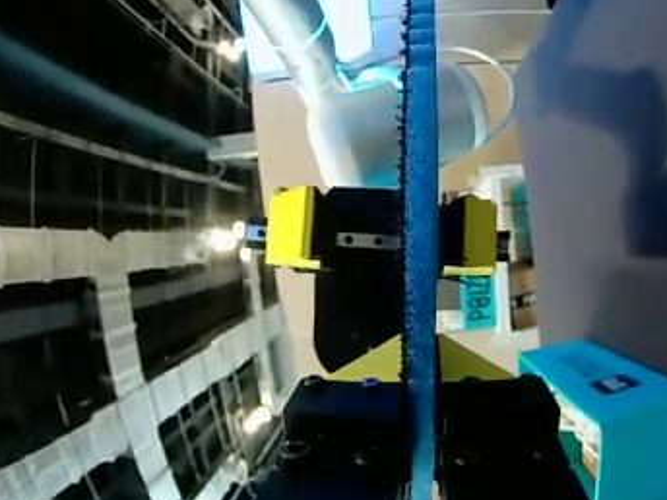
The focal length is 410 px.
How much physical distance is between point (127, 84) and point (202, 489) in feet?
16.428

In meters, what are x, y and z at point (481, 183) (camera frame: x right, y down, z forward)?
(0.672, -0.298, 1.761)

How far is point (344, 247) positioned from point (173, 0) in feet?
15.615

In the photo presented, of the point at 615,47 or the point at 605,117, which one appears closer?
the point at 615,47

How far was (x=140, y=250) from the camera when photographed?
4.115 metres

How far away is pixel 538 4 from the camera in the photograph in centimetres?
194.0

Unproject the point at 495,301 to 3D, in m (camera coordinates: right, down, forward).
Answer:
(0.698, 0.242, 1.701)

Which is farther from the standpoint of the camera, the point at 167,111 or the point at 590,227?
the point at 167,111

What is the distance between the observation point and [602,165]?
528 mm

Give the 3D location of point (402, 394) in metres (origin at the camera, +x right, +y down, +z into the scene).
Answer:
(0.013, 0.032, 0.084)

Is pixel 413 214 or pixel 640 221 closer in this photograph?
pixel 413 214

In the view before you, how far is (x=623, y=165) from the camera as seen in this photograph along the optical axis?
0.462m

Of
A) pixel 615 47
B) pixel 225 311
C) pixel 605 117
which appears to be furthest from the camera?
pixel 225 311

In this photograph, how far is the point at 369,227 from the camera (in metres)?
0.212

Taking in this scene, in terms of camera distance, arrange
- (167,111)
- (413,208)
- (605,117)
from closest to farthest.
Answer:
(413,208) → (605,117) → (167,111)

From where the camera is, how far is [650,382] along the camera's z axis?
38.2cm

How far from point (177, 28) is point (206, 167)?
182.1 centimetres

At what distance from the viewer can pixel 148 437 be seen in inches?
156.23

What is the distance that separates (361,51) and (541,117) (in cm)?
130.1

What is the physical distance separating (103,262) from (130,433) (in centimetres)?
178.8

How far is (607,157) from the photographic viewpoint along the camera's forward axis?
505 millimetres

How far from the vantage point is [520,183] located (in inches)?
66.57

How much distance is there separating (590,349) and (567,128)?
41.0cm
